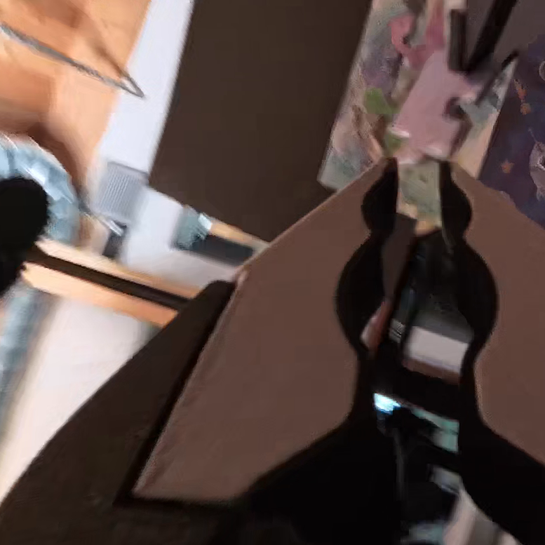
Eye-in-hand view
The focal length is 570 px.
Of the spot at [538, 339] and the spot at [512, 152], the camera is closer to the spot at [538, 339].
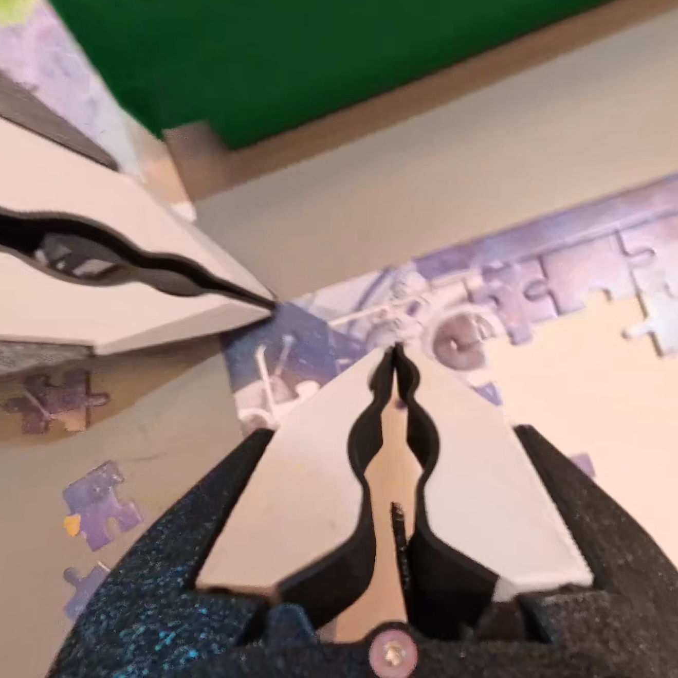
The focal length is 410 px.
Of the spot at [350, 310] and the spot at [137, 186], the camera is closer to the spot at [137, 186].
